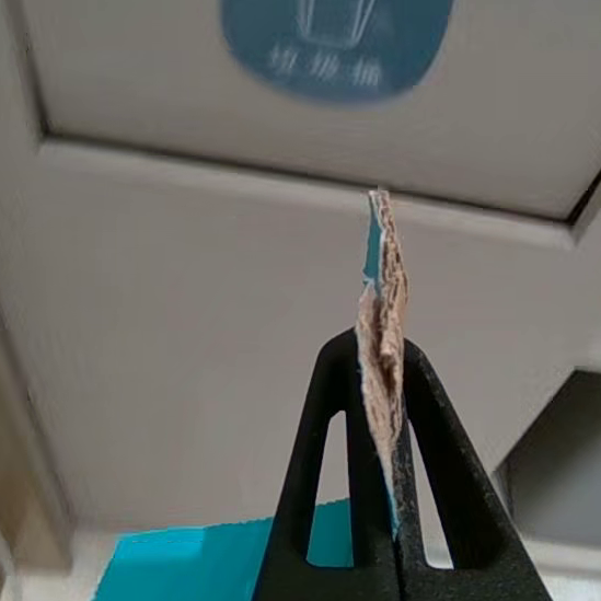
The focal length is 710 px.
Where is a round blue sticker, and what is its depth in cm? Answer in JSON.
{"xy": [338, 38], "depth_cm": 29.8}
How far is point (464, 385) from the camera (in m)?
0.504
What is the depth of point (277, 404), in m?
0.533
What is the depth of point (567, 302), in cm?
42.6
